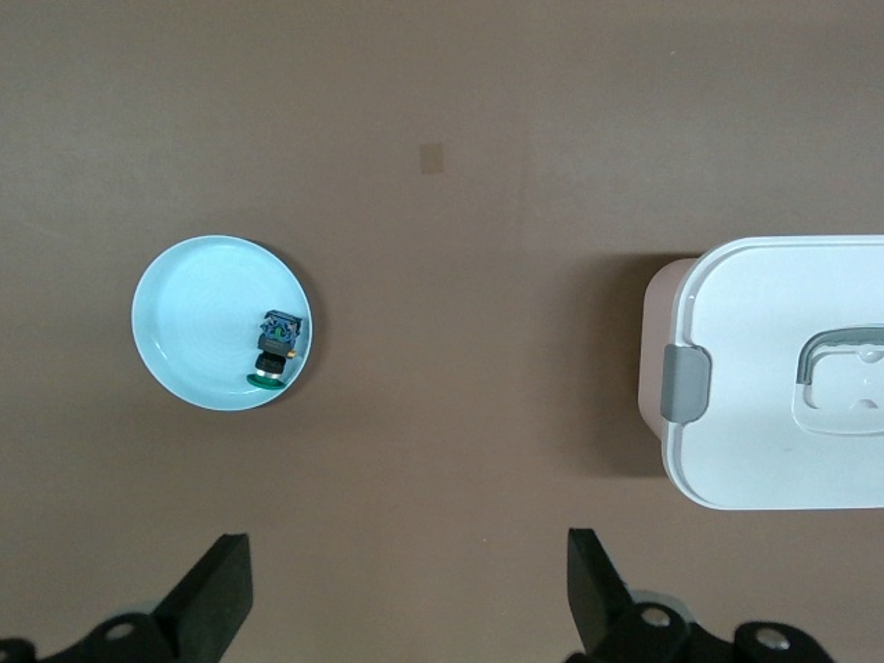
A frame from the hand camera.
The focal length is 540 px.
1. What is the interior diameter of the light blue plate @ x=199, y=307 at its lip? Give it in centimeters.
17cm
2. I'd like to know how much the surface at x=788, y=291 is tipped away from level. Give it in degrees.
4 degrees
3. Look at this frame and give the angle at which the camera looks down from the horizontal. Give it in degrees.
80 degrees
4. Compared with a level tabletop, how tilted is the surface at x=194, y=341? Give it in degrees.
1 degree
